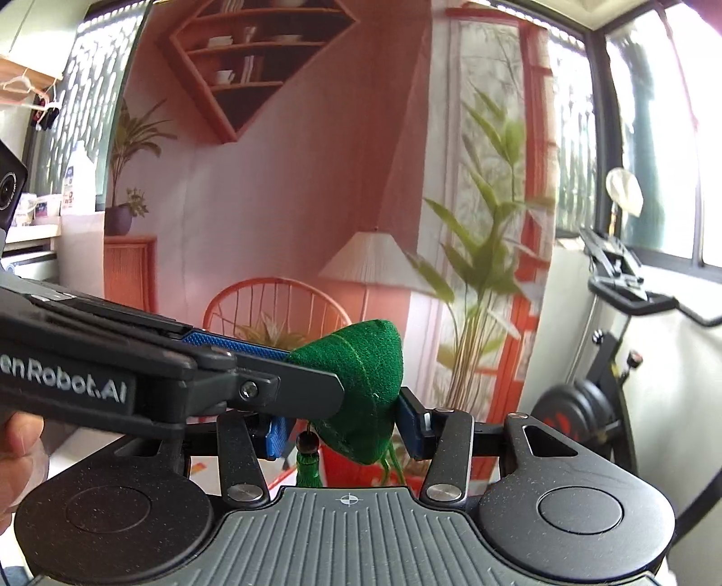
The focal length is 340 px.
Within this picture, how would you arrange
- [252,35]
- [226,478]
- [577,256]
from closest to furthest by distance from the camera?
[226,478] → [252,35] → [577,256]

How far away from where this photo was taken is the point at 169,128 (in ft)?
2.271

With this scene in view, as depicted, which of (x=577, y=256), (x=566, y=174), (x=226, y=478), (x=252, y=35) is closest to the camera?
(x=226, y=478)

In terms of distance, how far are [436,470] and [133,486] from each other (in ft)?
0.211

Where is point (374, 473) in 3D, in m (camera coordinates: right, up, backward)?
(0.041, -0.224, -0.439)

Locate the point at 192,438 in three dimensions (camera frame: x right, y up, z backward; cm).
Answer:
(-4.4, -3.6, -8.6)

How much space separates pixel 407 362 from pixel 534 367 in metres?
0.698

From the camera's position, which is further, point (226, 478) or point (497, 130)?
point (497, 130)

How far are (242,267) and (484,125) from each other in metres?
0.707

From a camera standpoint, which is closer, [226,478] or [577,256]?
[226,478]

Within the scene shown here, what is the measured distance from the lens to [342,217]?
760 millimetres

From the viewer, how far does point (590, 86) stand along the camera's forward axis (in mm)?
1078

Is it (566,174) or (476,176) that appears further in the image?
(566,174)

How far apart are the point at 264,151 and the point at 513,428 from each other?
0.798m

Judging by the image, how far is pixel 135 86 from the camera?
652mm

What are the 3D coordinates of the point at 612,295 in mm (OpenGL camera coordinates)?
(612, 47, -594)

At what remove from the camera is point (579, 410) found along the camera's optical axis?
86.7cm

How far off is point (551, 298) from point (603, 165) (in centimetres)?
75.9

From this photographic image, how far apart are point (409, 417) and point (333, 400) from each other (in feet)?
0.093

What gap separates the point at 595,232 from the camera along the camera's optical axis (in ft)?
2.788

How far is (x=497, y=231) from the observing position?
0.766 meters

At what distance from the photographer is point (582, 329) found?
115.9 cm

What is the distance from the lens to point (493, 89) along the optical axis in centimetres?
67.5
